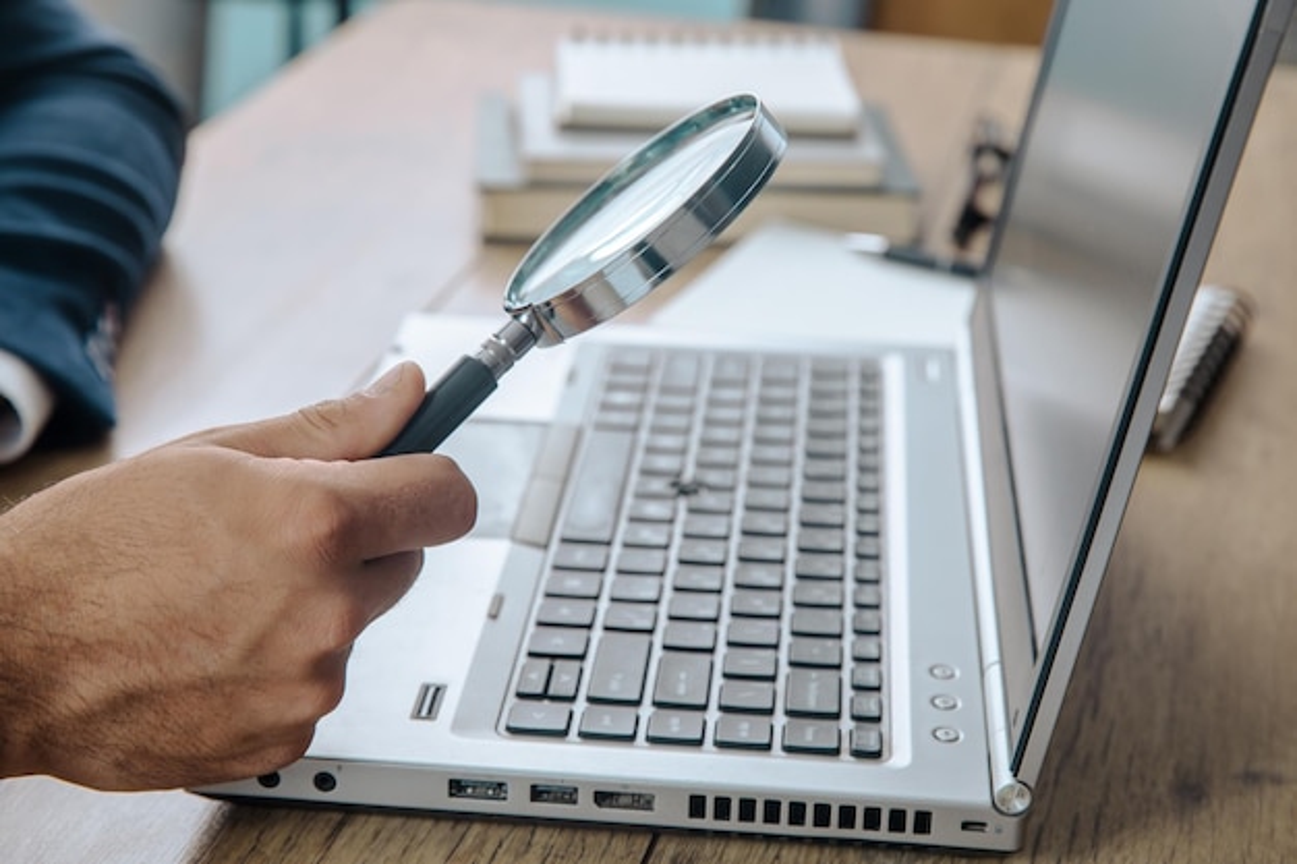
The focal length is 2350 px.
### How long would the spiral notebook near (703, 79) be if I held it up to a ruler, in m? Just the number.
0.197

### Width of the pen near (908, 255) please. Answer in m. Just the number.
0.009

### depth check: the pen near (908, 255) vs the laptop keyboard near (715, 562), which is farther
pen

